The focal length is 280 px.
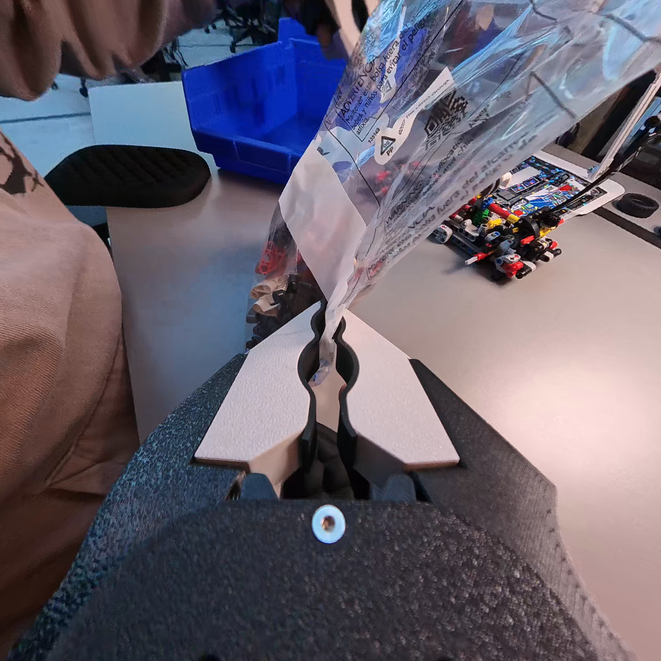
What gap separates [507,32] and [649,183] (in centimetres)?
230.0

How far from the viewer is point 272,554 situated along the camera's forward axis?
0.150 ft

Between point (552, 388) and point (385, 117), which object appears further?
point (552, 388)

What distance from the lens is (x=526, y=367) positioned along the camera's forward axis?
0.23 metres

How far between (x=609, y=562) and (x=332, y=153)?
25.9 cm

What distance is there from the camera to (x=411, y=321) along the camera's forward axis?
0.25 meters

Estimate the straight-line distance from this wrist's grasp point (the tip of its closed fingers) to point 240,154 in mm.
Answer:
312

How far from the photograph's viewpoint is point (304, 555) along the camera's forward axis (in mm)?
46

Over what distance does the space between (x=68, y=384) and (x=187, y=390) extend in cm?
6.6

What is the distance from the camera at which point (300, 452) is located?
0.233 ft

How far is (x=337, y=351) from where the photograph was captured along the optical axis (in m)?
0.11

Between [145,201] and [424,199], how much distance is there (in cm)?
36.4

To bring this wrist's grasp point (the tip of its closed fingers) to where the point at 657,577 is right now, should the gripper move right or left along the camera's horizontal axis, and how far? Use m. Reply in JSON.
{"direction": "right", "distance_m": 0.179}

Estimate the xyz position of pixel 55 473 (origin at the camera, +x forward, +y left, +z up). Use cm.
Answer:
(16.5, 16.4, -8.6)

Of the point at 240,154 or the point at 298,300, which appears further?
the point at 240,154

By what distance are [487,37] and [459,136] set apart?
0.087 ft

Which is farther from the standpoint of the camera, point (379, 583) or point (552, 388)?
point (552, 388)

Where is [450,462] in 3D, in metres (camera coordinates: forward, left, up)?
(0.064, -0.028, -0.030)

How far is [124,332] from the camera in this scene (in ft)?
0.75

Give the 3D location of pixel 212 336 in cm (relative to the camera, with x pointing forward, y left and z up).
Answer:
(23.0, 9.8, -0.5)

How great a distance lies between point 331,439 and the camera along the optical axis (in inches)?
6.69

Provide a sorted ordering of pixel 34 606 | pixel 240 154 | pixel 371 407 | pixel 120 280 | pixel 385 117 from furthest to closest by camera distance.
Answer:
1. pixel 240 154
2. pixel 120 280
3. pixel 34 606
4. pixel 385 117
5. pixel 371 407

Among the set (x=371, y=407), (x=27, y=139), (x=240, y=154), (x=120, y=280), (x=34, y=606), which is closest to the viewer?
(x=371, y=407)

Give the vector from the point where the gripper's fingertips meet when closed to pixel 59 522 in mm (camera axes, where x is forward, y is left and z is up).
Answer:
(5, 154, -123)

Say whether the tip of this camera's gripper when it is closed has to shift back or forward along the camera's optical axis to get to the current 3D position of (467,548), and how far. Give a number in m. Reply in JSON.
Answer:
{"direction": "back", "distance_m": 0.106}

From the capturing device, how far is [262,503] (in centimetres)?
5.2

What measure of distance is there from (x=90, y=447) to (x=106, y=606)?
186mm
